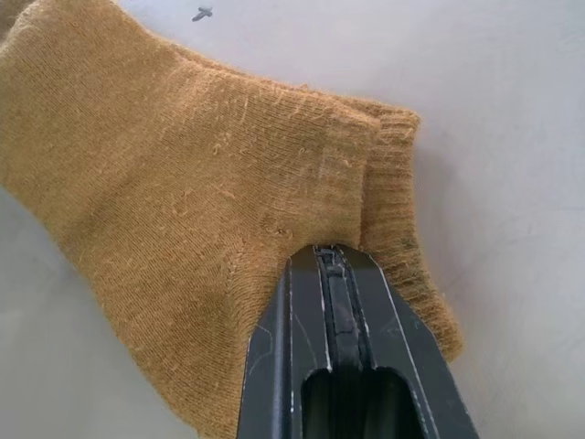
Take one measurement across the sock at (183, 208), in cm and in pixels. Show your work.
True size ≈ 10.8 cm
Edge pixels: (51, 234), (409, 166)
Apparent size = sqrt((409 - 51)^2 + (234 - 166)^2) = 364 px
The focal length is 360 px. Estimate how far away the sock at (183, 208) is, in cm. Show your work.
Depth = focal length * true size / apparent size = 360 * 10.8 / 364 = 10.7 cm
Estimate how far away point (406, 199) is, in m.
0.093
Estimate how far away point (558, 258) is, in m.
0.096
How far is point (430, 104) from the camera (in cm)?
11.4
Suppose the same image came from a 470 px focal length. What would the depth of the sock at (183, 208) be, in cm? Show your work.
Depth = focal length * true size / apparent size = 470 * 10.8 / 364 = 13.9 cm
